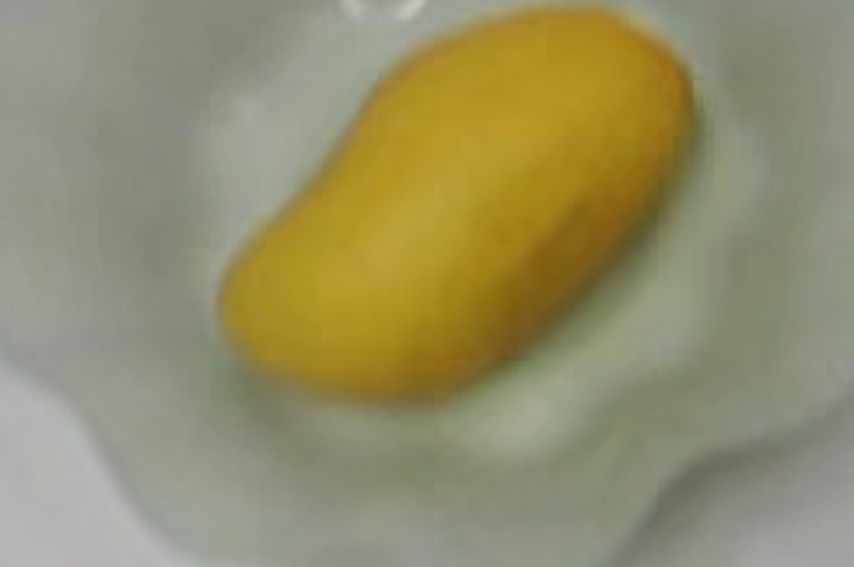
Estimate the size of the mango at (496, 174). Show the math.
Real size: about 10.6 cm
Edge pixels: (317, 390), (623, 21)
Size in the image = sqrt((623 - 317)^2 + (390 - 21)^2) = 479 px
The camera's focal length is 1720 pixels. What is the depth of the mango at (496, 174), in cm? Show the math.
Depth = focal length * real size / size in the image = 1720 * 10.6 / 479 = 38.1 cm
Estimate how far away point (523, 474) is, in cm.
39.6
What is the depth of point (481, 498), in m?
0.382
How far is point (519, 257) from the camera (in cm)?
37.3
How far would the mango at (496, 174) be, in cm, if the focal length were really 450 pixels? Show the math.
Depth = focal length * real size / size in the image = 450 * 10.6 / 479 = 10.0 cm
